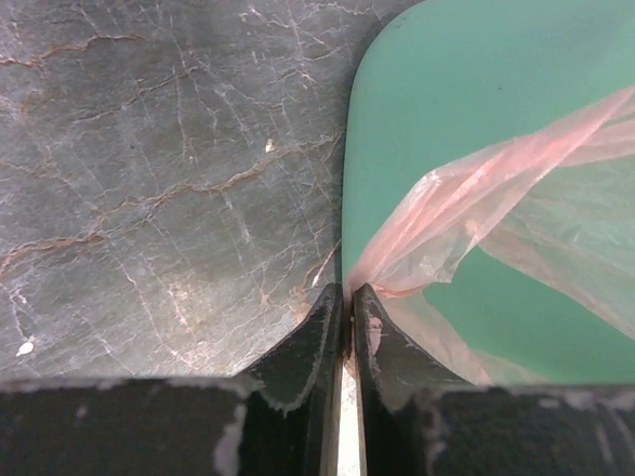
**closer to camera: the spot at (259, 307) or the spot at (73, 251)?**
The nearer one is the spot at (73, 251).

**how far away is the spot at (134, 27) from the camera in this shot**
About 148 mm.

**Depth estimate for the trash bin at (450, 73), please.**
The camera is 159 mm from the trash bin at (450, 73).

**Where along the depth axis is the spot at (25, 5), counting from the camera?**
Looks like 133 mm.

**Distance between the spot at (134, 27) and the trash bin at (450, 73) please**
It comes to 104 mm.

**Distance of the spot at (5, 379) from the lens?**
It's about 153 mm away.

